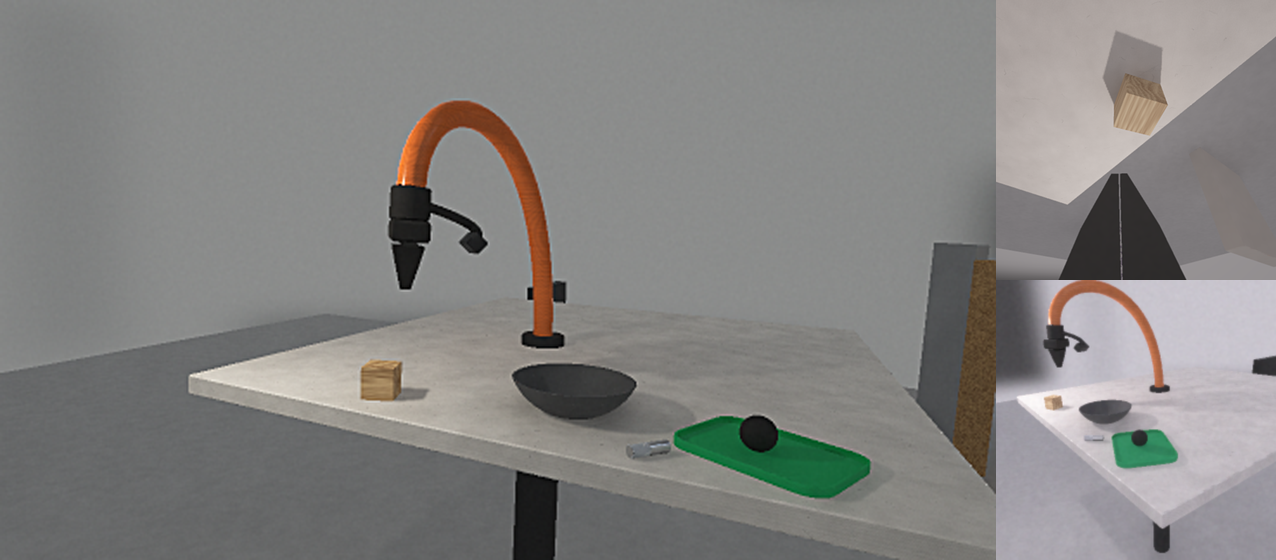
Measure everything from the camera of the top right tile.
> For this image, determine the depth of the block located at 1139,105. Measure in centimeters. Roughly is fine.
Approximately 19cm.
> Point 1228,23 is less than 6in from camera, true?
No
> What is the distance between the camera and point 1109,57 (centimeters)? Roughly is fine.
I'd say 20cm.
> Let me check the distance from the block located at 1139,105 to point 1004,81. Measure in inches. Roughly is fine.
That's roughly 6in.
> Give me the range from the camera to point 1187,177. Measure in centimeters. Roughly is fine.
Looks like 197cm.
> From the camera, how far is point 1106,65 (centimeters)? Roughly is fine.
Approximately 20cm.
